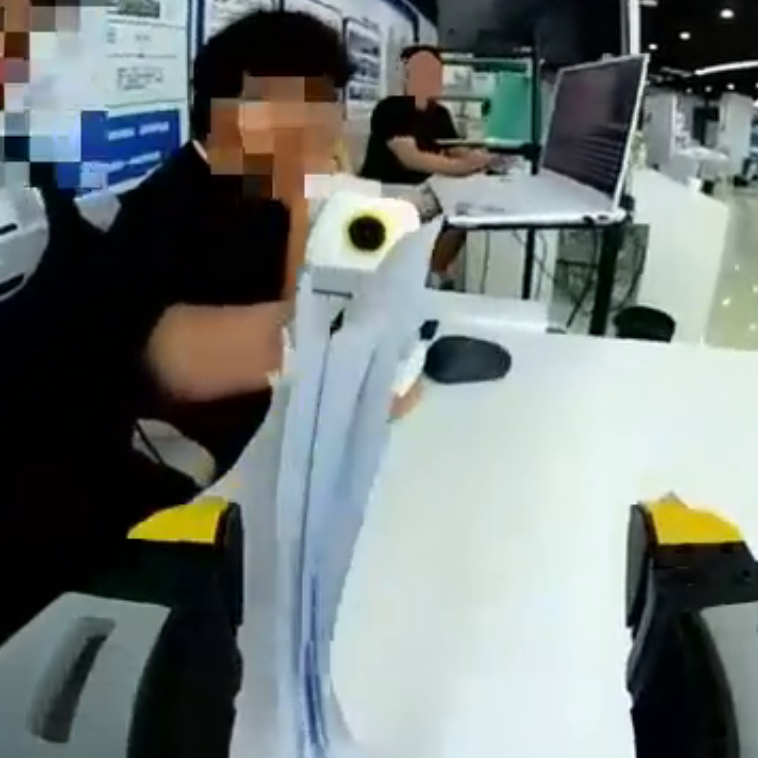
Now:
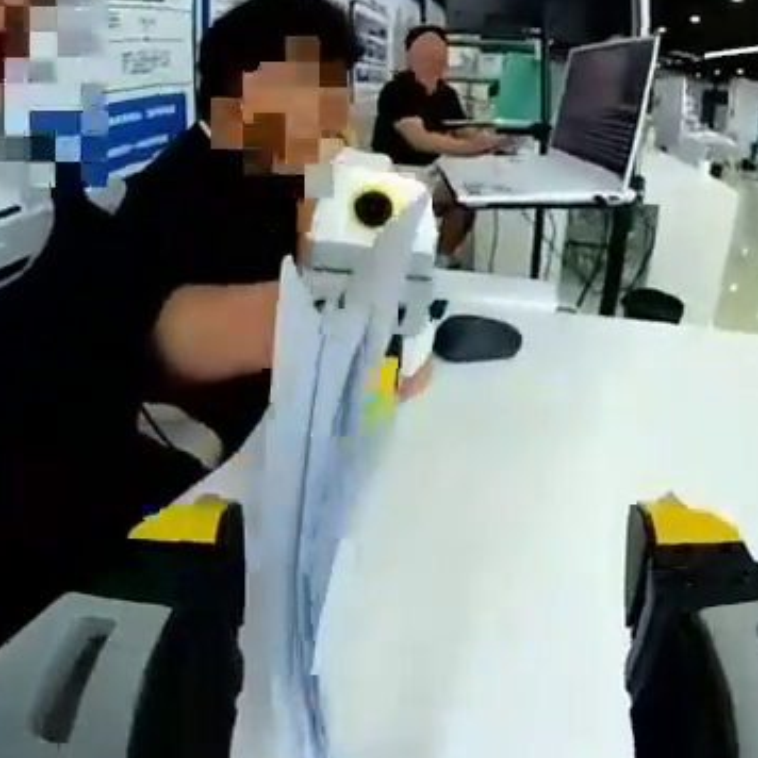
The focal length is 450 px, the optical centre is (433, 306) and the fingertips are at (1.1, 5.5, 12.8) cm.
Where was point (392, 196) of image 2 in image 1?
[385, 222]
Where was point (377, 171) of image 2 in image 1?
[370, 196]
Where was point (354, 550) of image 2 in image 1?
[359, 558]
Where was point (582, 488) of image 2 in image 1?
[578, 501]
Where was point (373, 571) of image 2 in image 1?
[374, 580]
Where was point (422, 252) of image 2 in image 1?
[411, 276]
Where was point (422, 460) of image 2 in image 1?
[415, 478]
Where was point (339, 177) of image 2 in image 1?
[333, 201]
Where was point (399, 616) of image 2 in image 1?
[397, 626]
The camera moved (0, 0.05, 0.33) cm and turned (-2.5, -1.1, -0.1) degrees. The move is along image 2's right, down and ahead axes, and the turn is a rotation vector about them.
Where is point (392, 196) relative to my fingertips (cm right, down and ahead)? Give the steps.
Same point in image 1: (385, 222)
Lens distortion: small
Corrected for the turn = (385, 222) rotated by (2.5, 1.1, 0.1) degrees = (393, 202)
Disparity in y = 202 - 196 = 6 px, too small to triangulate
Depth by eye: about 25.1 cm
Right of the camera: about -2.3 cm
Down from the camera: about -6.3 cm
Offset = (right, down, depth) - fingertips = (-2.3, -6.3, 25.1) - (1.1, 5.5, 12.8) = (-3.4, -11.8, 12.3) cm
Between the fingers? no
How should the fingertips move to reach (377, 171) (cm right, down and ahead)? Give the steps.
Same point in image 1: (370, 196)
Lens distortion: small
Corrected for the turn = (370, 196) rotated by (2.5, 1.1, 0.1) degrees = (378, 175)
Disparity in y = 175 - 171 = 4 px, too small to triangulate
Depth by eye: about 25.8 cm
Right of the camera: about -3.3 cm
Down from the camera: about -8.1 cm
Offset = (right, down, depth) - fingertips = (-3.3, -8.1, 25.8) - (1.1, 5.5, 12.8) = (-4.4, -13.6, 13.0) cm
Between the fingers? no
